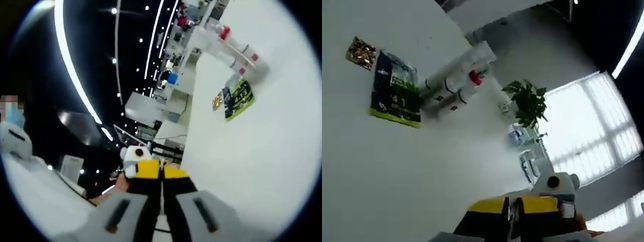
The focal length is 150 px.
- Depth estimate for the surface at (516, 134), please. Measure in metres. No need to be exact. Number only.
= 1.0
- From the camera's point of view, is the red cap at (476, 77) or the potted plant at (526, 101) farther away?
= potted plant
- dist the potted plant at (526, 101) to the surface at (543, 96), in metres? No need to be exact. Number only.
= 0.2
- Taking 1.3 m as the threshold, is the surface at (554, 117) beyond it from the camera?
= yes
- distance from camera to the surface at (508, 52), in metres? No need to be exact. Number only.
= 2.9
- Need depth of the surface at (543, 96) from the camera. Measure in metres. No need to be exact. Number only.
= 1.2
